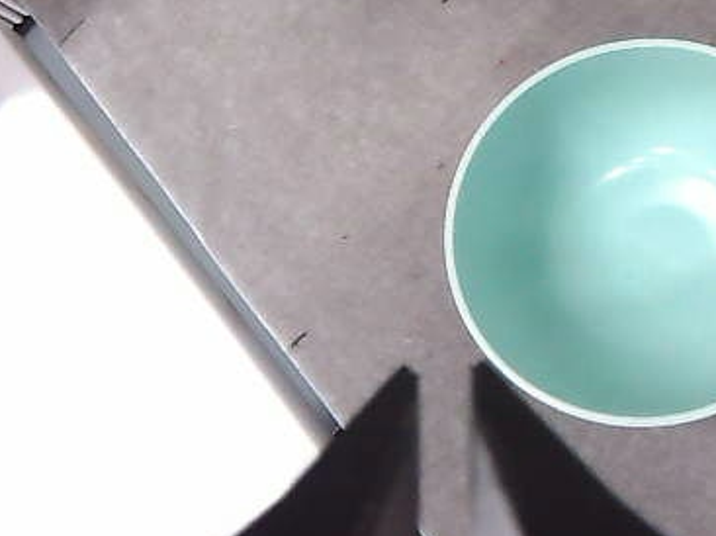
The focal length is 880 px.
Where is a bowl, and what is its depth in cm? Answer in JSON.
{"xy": [650, 231], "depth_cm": 31.7}
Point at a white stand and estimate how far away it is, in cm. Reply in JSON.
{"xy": [55, 362], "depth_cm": 39.9}
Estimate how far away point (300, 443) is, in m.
0.343
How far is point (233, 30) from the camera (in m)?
0.421
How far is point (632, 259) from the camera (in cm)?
31.6
